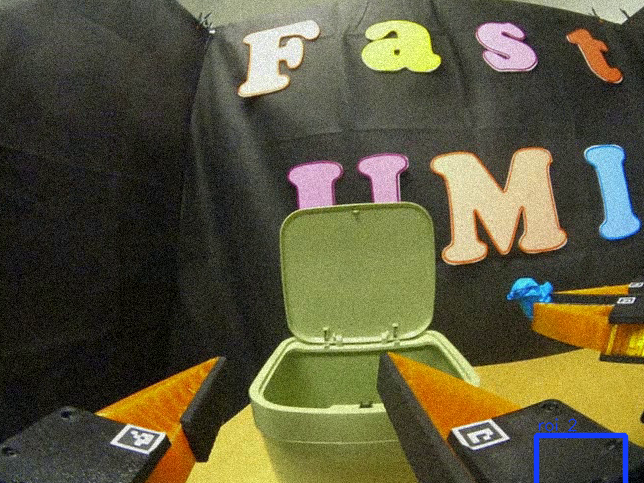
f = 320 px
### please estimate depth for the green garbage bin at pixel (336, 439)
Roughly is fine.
Approximately 22 cm.

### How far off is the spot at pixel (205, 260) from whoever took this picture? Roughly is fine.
Approximately 88 cm.

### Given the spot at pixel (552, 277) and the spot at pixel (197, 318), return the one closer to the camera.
The spot at pixel (552, 277).

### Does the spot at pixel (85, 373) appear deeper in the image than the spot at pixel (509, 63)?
Nope.

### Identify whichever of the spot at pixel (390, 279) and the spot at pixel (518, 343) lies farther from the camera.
The spot at pixel (518, 343).

